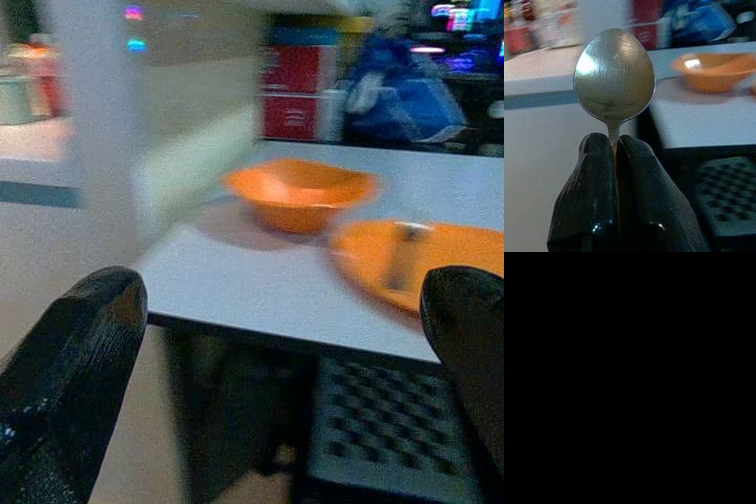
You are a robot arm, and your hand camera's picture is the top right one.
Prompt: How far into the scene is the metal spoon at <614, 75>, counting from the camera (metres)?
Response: Roughly 0.123 m

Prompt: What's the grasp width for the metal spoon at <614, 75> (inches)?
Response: Roughly 1.7 in

